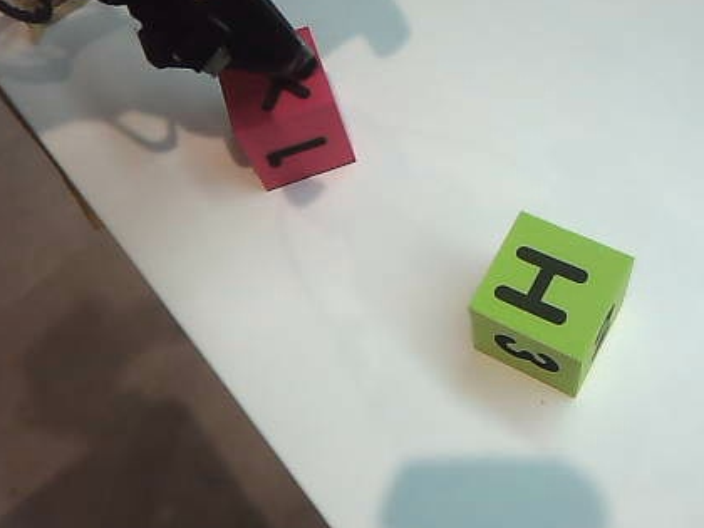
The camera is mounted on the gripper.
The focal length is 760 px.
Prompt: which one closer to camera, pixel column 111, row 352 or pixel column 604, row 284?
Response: pixel column 604, row 284

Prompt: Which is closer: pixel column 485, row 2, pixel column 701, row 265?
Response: pixel column 701, row 265

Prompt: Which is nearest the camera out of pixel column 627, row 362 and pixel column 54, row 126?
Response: pixel column 627, row 362

